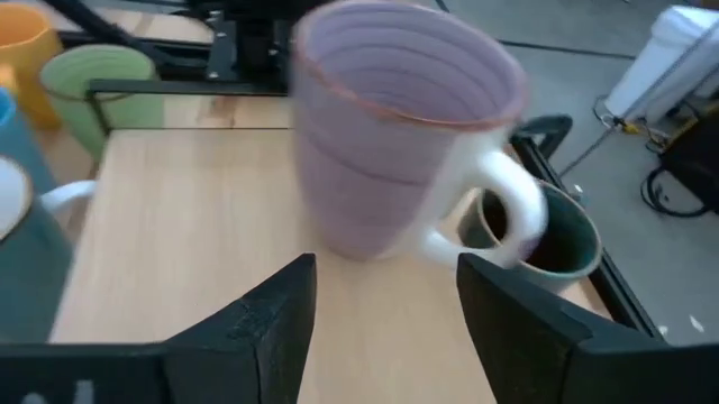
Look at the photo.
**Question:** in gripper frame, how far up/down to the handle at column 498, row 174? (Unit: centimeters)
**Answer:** up: 2.1 centimeters

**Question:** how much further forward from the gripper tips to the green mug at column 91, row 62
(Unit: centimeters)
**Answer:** roughly 26.1 centimeters

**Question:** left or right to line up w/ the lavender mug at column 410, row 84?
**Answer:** right

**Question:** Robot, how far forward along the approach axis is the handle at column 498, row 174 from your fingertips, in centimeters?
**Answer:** roughly 2.6 centimeters

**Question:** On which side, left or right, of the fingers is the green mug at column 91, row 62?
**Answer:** left

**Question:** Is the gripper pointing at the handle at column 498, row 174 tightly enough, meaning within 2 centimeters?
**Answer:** no

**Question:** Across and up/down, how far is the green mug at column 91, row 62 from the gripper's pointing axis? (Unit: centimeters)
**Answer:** left: 25.5 centimeters and up: 6.2 centimeters

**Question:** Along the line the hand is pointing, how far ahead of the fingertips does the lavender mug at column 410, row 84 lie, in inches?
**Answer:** roughly 3.5 inches

